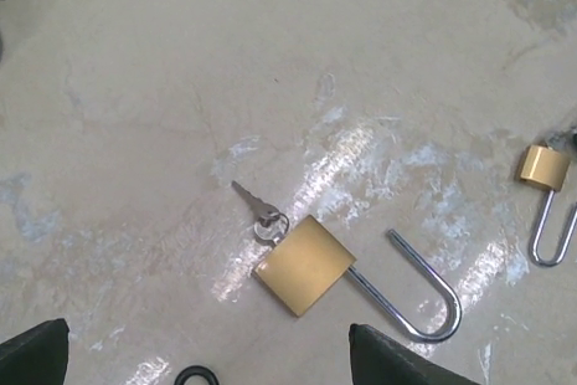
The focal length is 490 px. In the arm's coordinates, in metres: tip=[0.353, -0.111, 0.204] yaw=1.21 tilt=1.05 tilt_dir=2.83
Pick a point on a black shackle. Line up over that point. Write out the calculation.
Black shackle: pixel (194, 370)
Going straight down, the gripper lands at: (237, 349)
Offset right in the image: about -0.029 m
Offset up in the image: about -0.014 m
Image right, in the arm's axes = (cos(yaw), sin(yaw)) = (cos(1.21), sin(1.21)) = (0.353, 0.936)
Image up, in the arm's axes = (-sin(yaw), cos(yaw)) = (-0.936, 0.353)
Move = offset right * image right + offset up * image up = -0.029 * (0.353, 0.936) + (-0.014) * (-0.936, 0.353) = (0.003, -0.032) m
Goal = tip + move = (0.353, -0.111) + (0.003, -0.032) = (0.356, -0.143) m
Length of the move = sqrt(0.003^2 + (-0.032)^2) = 0.032 m
Lined up before moving (within 0.02 m)? 0.032 >= 0.02, so no
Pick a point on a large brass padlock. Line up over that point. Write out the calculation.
Large brass padlock: pixel (309, 260)
Going straight down, the gripper lands at: (237, 349)
Offset right in the image: about 0.049 m
Offset up in the image: about 0.058 m
Image right, in the arm's axes = (cos(yaw), sin(yaw)) = (cos(1.21), sin(1.21)) = (0.353, 0.936)
Image up, in the arm's axes = (-sin(yaw), cos(yaw)) = (-0.936, 0.353)
Move = offset right * image right + offset up * image up = 0.049 * (0.353, 0.936) + 0.058 * (-0.936, 0.353) = (-0.037, 0.066) m
Goal = tip + move = (0.353, -0.111) + (-0.037, 0.066) = (0.316, -0.045) m
Length of the move = sqrt((-0.037)^2 + 0.066^2) = 0.076 m
Lined up before moving (within 0.02 m)? 0.076 >= 0.02, so no
